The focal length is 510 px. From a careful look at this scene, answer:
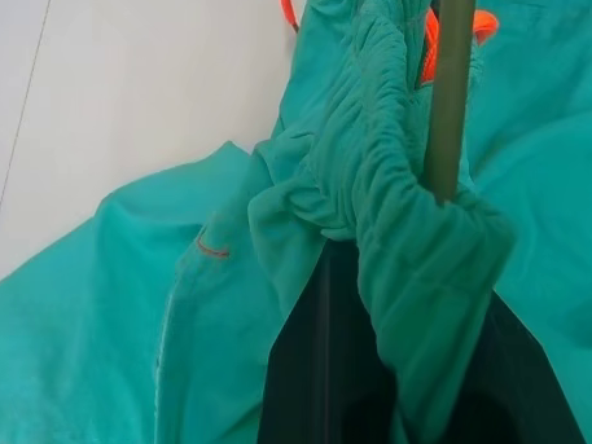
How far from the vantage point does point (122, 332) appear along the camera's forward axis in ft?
0.57

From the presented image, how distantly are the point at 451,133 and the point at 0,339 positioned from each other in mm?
187

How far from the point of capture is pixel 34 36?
0.938 feet

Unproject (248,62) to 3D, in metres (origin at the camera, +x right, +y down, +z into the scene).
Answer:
(-0.022, -0.074, 0.233)

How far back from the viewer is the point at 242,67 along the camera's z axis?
23.3 cm

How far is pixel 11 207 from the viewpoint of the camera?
0.24 m

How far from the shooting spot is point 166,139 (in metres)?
0.23

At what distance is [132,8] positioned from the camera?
27.0cm

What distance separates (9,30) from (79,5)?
4.5 centimetres

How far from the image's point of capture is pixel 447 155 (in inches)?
2.38

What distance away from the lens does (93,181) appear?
0.23m

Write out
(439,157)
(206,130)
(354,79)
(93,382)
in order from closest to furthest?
(439,157) → (354,79) → (93,382) → (206,130)

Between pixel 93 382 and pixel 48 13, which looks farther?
pixel 48 13

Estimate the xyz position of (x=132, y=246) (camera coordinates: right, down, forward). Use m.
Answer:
(-0.058, 0.009, 0.189)

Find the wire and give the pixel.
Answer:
(451, 47)

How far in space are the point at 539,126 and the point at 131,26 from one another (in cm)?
20.7

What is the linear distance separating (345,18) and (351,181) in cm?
7.8

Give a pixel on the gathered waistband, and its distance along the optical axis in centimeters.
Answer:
[373, 139], 6.6 centimeters

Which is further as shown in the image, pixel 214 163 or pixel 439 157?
pixel 214 163
